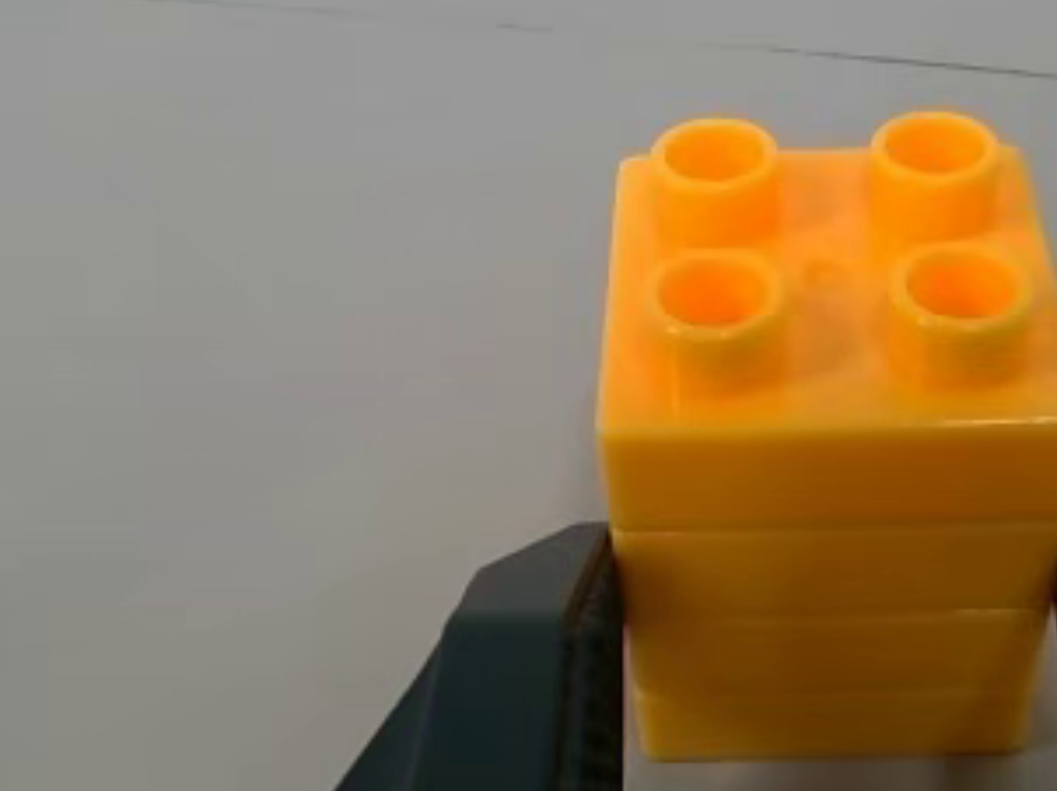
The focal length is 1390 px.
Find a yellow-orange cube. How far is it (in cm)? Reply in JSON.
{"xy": [834, 432], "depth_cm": 8.6}
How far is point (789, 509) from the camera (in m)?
0.091
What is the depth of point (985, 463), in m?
0.087
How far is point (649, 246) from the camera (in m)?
0.097
